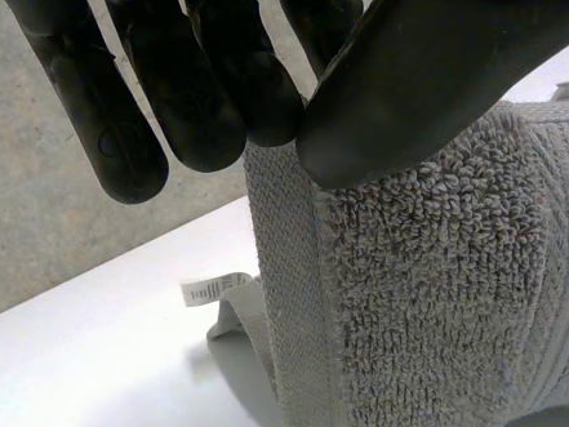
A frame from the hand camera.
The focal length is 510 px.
How much is the distance from the point at (560, 67) to the point at (85, 276)?
(A) 1.419 meters
(B) 0.717 meters
(C) 2.809 meters
(D) 0.362 meters
(B)
Estimate how far from the lens the point at (41, 310) is.
(A) 0.171 meters
(B) 0.534 meters
(C) 0.302 meters
(D) 0.097 meters
(B)
Depth estimate for the point at (3, 200), please.
(A) 0.302 meters
(B) 0.549 meters
(B)
Not the pixel distance, the real one: how far is the point at (3, 200) from the point at (41, 310)?
(A) 0.451 meters
(B) 0.068 meters
(C) 0.240 meters
(D) 0.128 meters
(D)
Depth-wise, how much farther is the point at (85, 276) than the point at (164, 361)?
(A) 0.068 meters
(B) 0.100 meters
(C) 0.146 meters
(D) 0.215 meters
(D)
Which lies at the greater depth: the point at (121, 275) or the point at (560, 67)?
(A) the point at (121, 275)
(B) the point at (560, 67)
(B)
Give me the range from the camera to the point at (563, 76).
(A) 0.694 meters
(B) 0.367 meters
(A)
Please give distance of the point at (121, 275) from the point at (164, 361).
(A) 0.102 meters
(B) 0.051 meters
(C) 0.206 meters
(C)
